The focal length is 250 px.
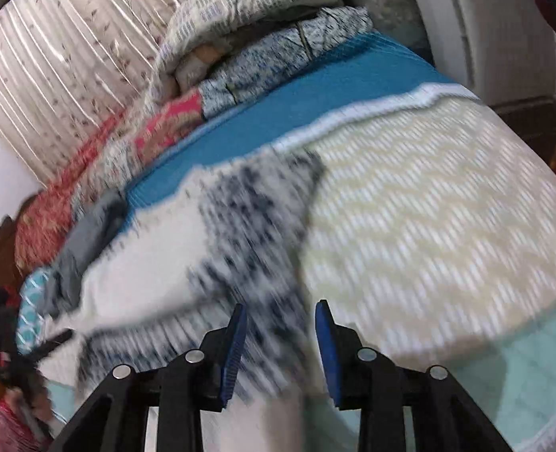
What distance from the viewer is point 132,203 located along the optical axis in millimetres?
602

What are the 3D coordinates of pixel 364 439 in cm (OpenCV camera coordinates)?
(2.1, 5.1, 4.0)

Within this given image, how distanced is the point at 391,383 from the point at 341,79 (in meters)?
0.544

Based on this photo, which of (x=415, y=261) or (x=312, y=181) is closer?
(x=415, y=261)

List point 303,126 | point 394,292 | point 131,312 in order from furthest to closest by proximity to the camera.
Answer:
point 303,126, point 131,312, point 394,292

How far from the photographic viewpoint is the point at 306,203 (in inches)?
9.93

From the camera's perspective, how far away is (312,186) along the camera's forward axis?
0.874 ft

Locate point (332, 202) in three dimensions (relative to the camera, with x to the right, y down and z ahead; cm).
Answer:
(5.5, -2.4, 24.6)

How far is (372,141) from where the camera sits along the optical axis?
275 millimetres

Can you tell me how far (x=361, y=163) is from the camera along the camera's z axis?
25.7cm

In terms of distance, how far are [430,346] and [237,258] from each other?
0.585ft

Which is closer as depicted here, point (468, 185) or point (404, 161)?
point (468, 185)

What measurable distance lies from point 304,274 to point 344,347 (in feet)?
0.432

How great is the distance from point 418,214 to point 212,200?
0.230 metres

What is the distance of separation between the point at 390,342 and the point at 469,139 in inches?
9.84

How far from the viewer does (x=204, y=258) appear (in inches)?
9.85

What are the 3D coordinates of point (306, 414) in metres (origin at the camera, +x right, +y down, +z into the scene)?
(0.020, 0.130, 0.133)

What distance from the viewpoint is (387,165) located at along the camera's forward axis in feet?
0.781

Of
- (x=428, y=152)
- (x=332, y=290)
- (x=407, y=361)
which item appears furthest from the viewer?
(x=428, y=152)

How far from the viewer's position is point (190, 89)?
66.2 cm

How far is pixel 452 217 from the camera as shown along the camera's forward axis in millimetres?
171

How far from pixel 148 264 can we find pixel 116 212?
35.9cm

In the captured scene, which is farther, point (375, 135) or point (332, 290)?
point (375, 135)
